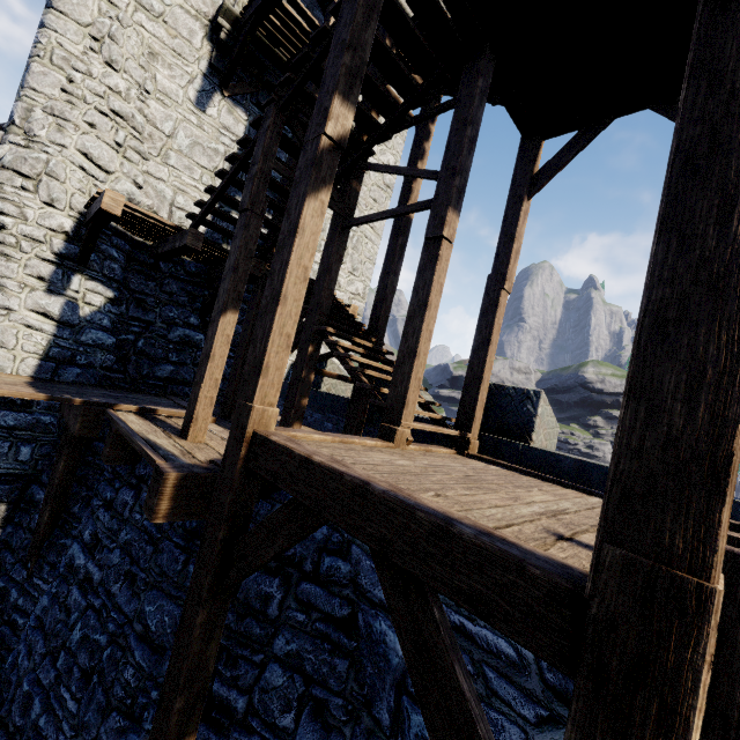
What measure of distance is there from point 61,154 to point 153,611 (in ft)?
27.2

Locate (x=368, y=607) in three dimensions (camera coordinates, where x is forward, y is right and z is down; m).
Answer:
(3.43, -0.02, 2.21)

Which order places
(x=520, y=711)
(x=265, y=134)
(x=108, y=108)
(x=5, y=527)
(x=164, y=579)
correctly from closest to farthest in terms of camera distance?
1. (x=520, y=711)
2. (x=164, y=579)
3. (x=265, y=134)
4. (x=5, y=527)
5. (x=108, y=108)

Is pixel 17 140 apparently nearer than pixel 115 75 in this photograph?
Yes

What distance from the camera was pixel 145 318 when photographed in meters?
8.59

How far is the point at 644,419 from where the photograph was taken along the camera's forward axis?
1.33m

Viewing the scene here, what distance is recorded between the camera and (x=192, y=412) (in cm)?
521

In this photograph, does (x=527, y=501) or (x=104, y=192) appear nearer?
(x=527, y=501)

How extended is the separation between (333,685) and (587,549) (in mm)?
2706

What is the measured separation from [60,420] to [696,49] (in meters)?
9.64

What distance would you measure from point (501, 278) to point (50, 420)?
872 cm

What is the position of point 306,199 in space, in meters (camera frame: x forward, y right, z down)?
(3.37, -0.57, -1.55)

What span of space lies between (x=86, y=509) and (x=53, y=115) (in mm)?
7512

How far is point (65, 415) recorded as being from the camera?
6.48 meters

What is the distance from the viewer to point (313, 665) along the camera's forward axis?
136 inches

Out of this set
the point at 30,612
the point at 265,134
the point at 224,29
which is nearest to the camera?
the point at 265,134

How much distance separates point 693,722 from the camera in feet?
3.61

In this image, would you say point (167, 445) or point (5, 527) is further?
point (5, 527)

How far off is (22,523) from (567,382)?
88.0 metres

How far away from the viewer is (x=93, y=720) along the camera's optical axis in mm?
3943

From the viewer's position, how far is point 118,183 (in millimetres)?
7941

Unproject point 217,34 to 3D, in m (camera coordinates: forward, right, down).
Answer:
(9.11, -3.74, -8.27)

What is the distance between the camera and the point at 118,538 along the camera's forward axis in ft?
16.0
